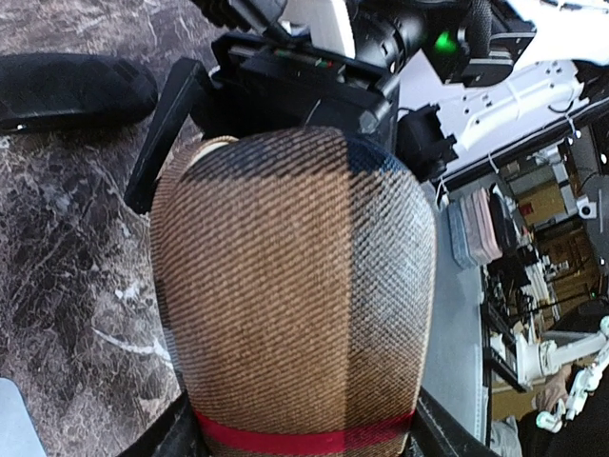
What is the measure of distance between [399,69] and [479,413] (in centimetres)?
64.8

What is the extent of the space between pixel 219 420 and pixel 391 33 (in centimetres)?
18.7

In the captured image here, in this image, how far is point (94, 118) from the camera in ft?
0.665

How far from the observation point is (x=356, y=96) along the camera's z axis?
4.29 inches

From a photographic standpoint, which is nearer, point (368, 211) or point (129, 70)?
point (368, 211)

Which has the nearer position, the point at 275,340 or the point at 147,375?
the point at 275,340

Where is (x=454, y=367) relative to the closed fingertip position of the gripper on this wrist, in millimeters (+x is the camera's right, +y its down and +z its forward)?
(269, 184, 392)

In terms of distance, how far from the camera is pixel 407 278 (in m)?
0.064

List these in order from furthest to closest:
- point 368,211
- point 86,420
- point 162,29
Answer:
point 162,29, point 86,420, point 368,211

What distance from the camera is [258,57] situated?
12.8cm

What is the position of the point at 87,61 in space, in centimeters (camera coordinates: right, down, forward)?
(-15.9, -12.7, 19.0)

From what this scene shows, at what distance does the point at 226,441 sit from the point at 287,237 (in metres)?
0.053

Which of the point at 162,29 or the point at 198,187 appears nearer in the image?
the point at 198,187

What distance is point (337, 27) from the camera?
0.116m

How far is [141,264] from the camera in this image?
0.714 feet

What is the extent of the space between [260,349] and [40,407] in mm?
182

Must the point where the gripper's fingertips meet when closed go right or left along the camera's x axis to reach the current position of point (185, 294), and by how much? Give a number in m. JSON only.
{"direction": "left", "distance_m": 0.025}

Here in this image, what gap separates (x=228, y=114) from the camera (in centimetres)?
16.8

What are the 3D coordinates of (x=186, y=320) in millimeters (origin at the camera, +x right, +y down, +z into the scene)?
(-23, 19, 64)

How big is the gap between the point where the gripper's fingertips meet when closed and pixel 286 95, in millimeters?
113

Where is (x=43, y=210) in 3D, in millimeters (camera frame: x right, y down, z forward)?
(-173, -13, 177)

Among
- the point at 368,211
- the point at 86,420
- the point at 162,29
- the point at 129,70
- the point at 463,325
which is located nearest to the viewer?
the point at 368,211

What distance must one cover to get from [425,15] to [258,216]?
199 mm

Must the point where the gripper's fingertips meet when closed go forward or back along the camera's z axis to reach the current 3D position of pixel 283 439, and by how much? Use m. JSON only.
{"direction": "back", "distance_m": 0.027}

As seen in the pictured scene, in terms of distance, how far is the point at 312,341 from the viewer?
0.062 m

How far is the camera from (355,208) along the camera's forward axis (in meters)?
0.060

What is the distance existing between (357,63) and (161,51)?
0.280 metres
